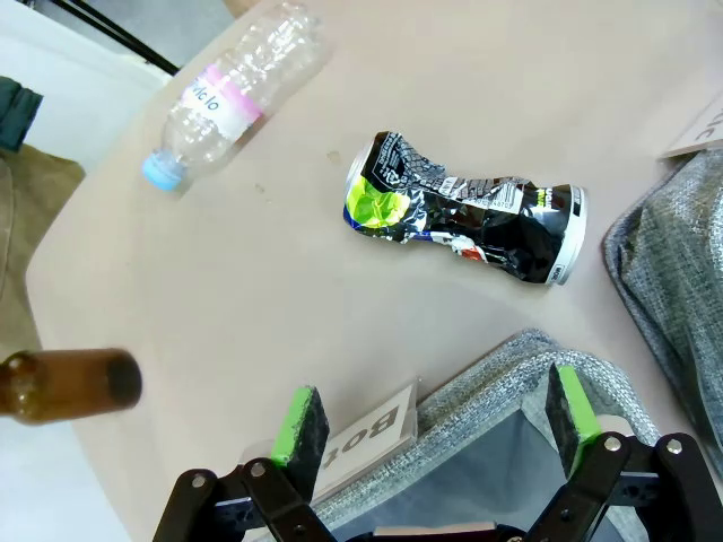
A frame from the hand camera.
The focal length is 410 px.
Q1. Do you think pixel x=188, y=306 or pixel x=451, y=440 is closer to the camera?
A1. pixel x=451, y=440

Q2. What's the depth to pixel x=687, y=208? Measure in inches.
A2. around 5 in

Q3. Now determine: pixel x=289, y=302 or pixel x=655, y=489, which is farther from the camera?
A3. pixel x=289, y=302

Q4. what is distance of pixel x=389, y=32 to the camera
Measure in inches.
A4. around 11 in

